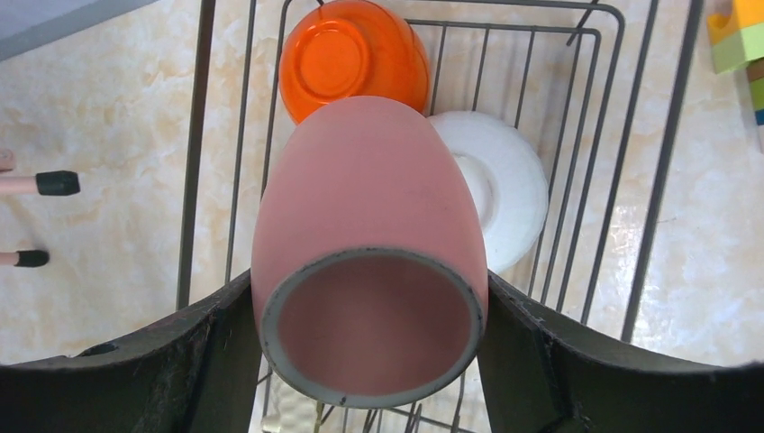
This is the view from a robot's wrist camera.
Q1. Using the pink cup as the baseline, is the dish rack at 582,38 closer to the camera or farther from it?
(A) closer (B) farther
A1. (B)

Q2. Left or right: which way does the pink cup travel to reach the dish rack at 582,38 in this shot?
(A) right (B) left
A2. (A)

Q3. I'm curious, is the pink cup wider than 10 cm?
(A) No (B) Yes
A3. (A)

